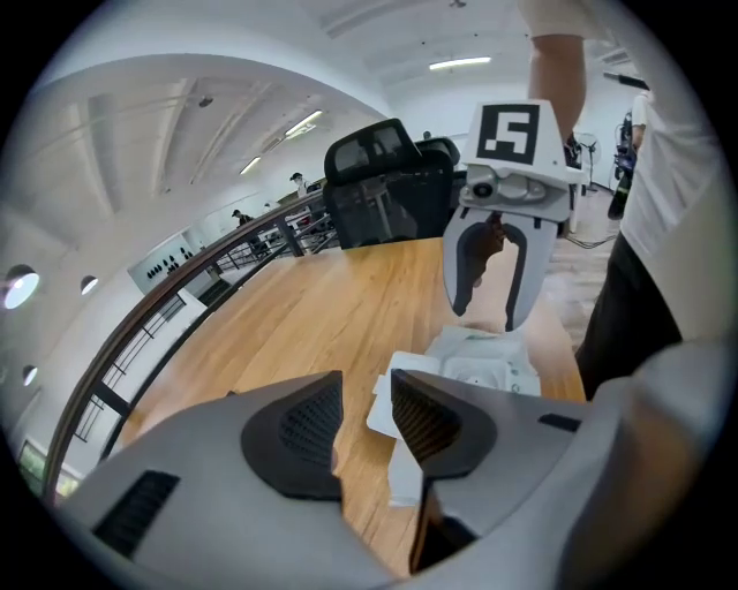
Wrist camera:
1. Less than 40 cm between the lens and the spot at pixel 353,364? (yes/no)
yes
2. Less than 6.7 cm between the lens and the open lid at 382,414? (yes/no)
no
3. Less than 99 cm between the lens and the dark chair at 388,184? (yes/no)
yes
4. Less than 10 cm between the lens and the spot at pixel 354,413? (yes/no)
no
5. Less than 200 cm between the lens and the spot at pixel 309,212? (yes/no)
no
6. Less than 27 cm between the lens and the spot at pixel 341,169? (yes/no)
no
